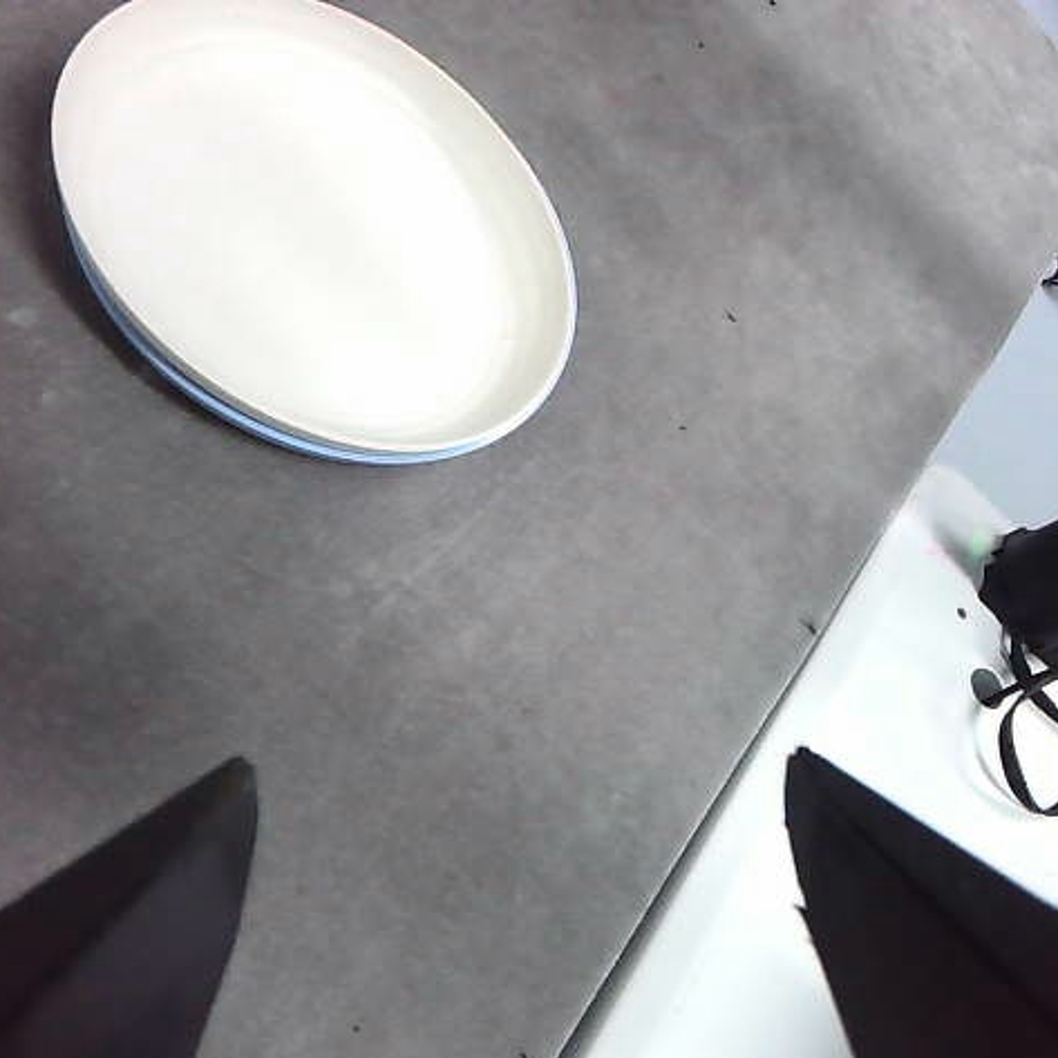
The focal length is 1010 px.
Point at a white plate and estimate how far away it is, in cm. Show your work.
Position in the image: (312, 220)
Edge pixels: (70, 232), (564, 232)
Size in the image = 564 - 70 = 494 px
Physical size ≈ 20.0 cm
Distance = focal length × physical size / size in the image = 1010 × 20.0 / 494 = 40.9 cm
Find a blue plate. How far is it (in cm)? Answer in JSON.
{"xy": [162, 370], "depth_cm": 34.5}
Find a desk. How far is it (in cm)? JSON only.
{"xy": [466, 649], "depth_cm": 37.3}
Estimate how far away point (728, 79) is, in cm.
58.4
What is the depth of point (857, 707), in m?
0.448
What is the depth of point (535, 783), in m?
0.365
